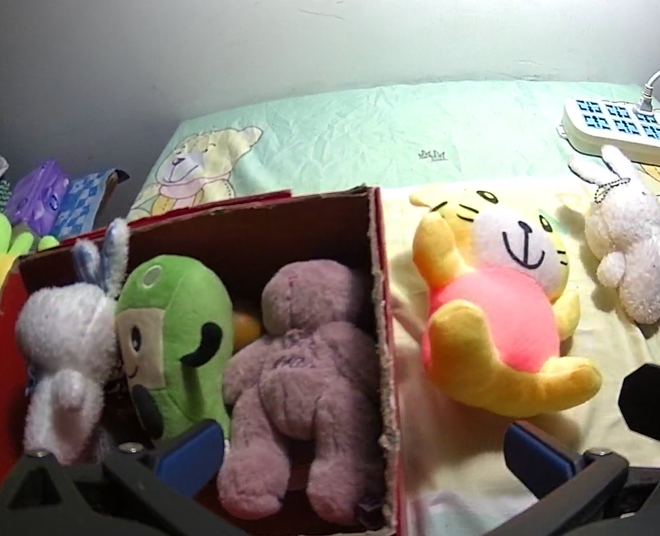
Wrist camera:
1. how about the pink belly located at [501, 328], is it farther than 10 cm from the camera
Yes.
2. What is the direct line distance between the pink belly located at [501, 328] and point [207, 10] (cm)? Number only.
58.0
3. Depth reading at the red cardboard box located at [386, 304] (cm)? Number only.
19.9
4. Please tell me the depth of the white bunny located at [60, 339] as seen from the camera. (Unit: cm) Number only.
21.2
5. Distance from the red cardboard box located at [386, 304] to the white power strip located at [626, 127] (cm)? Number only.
44.7
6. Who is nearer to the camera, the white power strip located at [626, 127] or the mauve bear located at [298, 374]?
mauve bear
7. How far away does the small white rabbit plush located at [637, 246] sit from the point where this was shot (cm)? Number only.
28.7
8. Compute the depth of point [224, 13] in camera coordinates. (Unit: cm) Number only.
53.8
